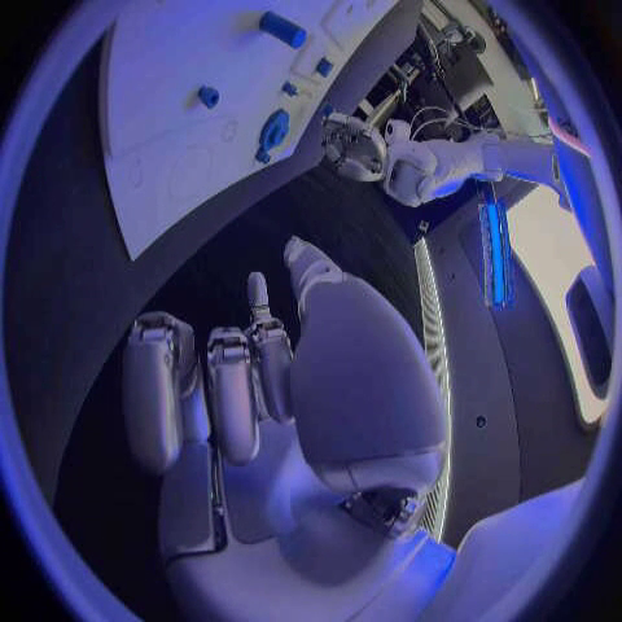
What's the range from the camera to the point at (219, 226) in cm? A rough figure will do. 31
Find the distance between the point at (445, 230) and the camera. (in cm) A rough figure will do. 213
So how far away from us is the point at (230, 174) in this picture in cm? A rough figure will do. 22
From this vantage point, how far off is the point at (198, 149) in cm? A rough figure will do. 13
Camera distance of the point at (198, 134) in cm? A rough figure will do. 12
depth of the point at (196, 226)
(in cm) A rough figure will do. 24
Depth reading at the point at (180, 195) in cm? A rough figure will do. 16
